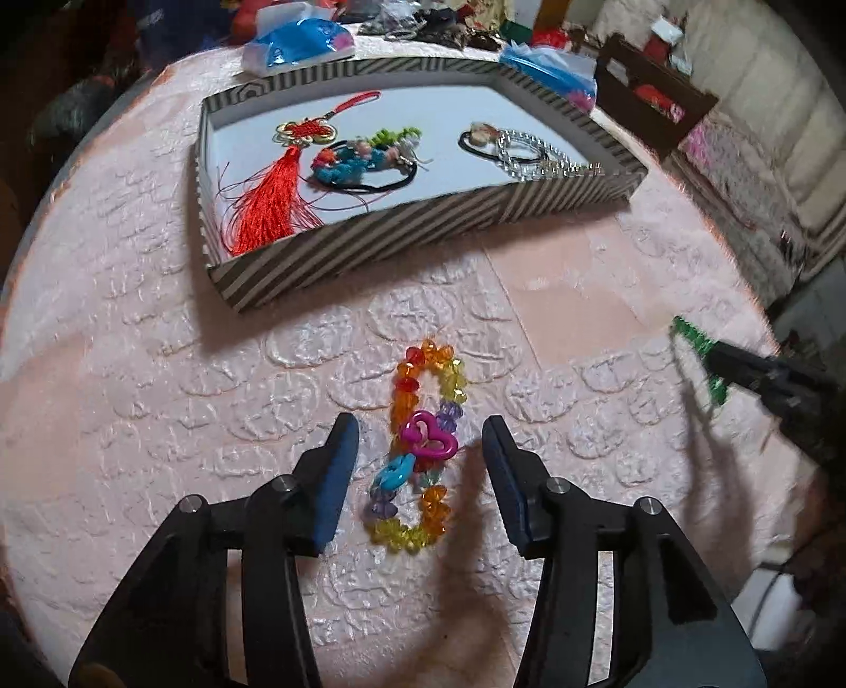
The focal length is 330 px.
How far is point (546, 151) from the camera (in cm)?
23.8
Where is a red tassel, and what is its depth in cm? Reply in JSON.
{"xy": [271, 211], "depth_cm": 15.6}
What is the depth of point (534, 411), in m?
0.139
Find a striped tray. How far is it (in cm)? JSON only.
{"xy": [259, 275], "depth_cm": 12.3}
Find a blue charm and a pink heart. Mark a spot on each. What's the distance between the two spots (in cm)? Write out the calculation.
Blue charm: pixel (395, 474), depth ≈ 11.4 cm
Pink heart: pixel (410, 433), depth ≈ 12.3 cm
Offset across the image ≈ 1.4 cm
Depth offset = 12.3 − 11.4 = 0.9 cm
Straight-line distance = √(offset across the image² + depth offset²) = √(1.4² + 0.9²) = 1.7 cm
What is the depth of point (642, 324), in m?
0.171
